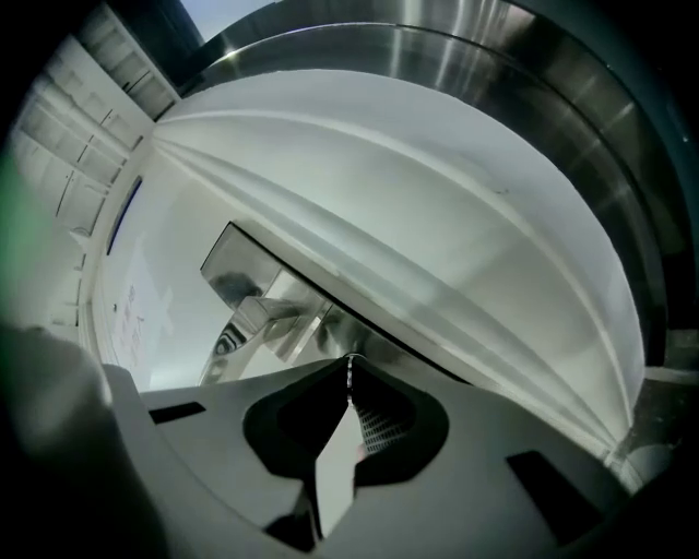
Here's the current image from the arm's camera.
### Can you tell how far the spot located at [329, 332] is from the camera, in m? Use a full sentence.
From the look of it, the spot located at [329, 332] is 0.127 meters from the camera.

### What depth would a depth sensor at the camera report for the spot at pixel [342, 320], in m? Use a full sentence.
The spot at pixel [342, 320] has a depth from the camera of 0.127 meters.

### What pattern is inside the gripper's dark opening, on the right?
Grid

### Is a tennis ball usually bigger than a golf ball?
Yes, a tennis ball is bigger than a golf ball.

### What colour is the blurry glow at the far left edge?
Green

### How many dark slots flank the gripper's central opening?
Two

